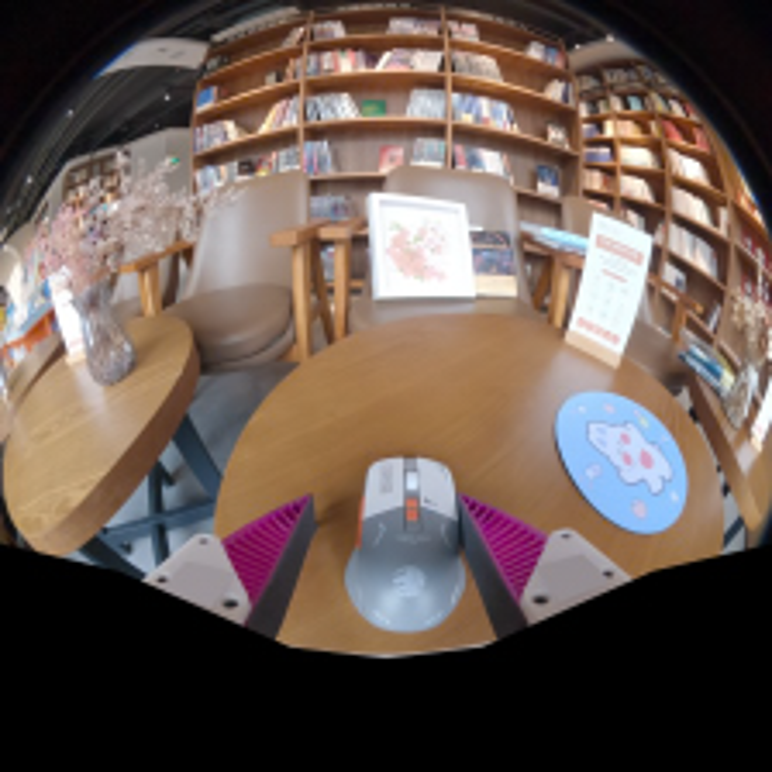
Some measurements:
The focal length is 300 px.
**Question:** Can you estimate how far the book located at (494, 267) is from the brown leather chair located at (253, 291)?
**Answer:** 75 cm

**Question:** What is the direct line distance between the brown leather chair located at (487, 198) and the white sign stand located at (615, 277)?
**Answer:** 67 cm

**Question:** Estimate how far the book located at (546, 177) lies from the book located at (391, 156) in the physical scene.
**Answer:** 102 cm

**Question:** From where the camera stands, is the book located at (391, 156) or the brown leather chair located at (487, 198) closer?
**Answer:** the brown leather chair

